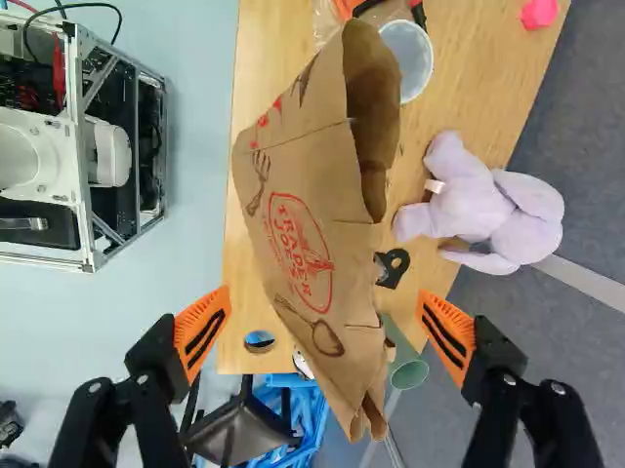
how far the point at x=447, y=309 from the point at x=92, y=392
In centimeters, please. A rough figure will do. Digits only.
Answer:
18
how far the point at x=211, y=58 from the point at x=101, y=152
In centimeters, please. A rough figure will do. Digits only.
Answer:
60
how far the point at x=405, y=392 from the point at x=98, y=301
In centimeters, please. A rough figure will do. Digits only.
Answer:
154
